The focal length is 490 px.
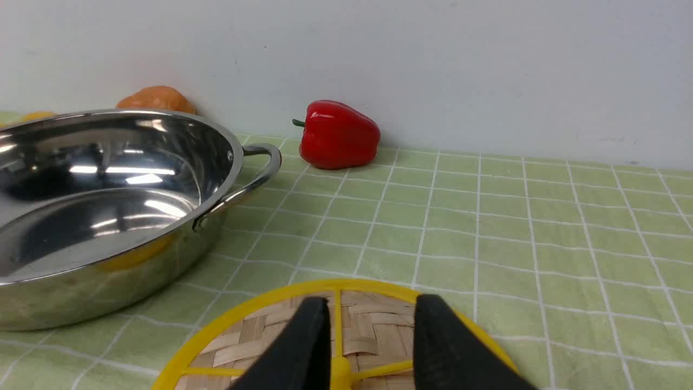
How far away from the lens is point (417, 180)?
1.681 feet

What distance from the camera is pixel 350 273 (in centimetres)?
39.1

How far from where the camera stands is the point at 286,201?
0.490m

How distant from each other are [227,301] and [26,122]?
27.0cm

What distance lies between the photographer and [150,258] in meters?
0.339

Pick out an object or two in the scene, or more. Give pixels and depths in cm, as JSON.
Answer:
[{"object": "red bell pepper", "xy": [338, 135], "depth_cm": 50.8}, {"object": "green tablecloth", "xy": [449, 227], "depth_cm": 43.9}]

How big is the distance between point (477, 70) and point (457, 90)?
29 millimetres

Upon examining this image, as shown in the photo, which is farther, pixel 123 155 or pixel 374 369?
pixel 123 155

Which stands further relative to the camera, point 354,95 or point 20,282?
point 354,95

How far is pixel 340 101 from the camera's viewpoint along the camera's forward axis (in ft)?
1.862

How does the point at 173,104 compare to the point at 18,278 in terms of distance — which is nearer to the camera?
the point at 18,278

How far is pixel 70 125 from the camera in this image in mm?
473

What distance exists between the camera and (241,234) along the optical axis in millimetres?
445

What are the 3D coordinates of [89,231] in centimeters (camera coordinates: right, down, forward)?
(-24.4, 2.5, 44.9)

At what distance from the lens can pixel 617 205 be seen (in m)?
0.456

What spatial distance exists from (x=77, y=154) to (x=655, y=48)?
55.7cm

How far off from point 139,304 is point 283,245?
121mm

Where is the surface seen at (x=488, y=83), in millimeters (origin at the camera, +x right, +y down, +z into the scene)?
(138, -126, 514)
